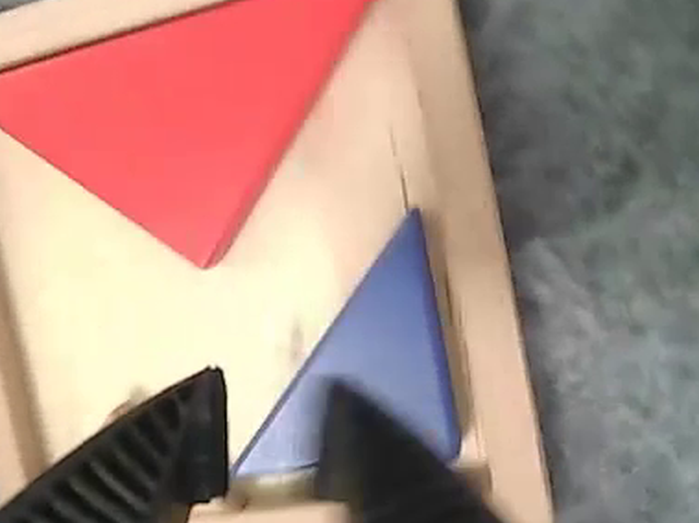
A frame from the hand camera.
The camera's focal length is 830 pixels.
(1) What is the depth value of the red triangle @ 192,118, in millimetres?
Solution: approx. 167 millimetres
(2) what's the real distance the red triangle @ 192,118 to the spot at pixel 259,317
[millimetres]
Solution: approx. 44 millimetres
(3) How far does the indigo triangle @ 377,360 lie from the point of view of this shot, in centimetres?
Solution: approx. 17.0 centimetres
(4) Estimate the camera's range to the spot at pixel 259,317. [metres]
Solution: approx. 0.177 metres
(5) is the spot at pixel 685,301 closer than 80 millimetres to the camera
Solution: no
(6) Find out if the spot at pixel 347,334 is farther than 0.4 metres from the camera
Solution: no
